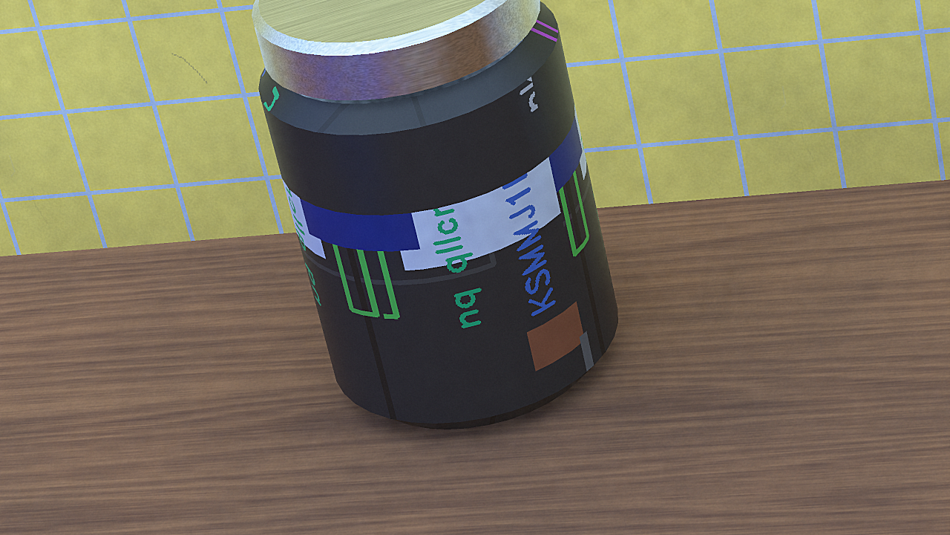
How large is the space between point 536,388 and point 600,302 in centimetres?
2.6

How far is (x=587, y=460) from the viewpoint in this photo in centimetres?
70.7

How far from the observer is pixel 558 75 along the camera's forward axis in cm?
70.1

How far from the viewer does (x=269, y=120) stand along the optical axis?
0.704 m

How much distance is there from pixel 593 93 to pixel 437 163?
0.850 ft

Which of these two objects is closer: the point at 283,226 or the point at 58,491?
the point at 58,491

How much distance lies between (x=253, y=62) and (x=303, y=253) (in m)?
0.238

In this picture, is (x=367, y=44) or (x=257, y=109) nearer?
(x=367, y=44)

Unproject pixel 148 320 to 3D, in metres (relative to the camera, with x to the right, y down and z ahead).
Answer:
(-0.082, 0.013, 0.798)

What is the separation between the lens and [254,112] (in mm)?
964

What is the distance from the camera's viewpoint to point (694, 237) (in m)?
0.779

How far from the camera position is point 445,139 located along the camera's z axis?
2.240 ft

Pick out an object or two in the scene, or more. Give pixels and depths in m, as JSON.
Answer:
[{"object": "jar", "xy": [439, 201], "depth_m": 0.690}]

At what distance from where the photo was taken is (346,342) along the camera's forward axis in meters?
0.723

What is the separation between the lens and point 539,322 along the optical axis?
2.336 feet

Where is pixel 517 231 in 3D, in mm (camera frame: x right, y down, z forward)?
(9, -8, 700)

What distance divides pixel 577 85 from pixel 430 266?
249 millimetres

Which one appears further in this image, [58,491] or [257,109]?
[257,109]
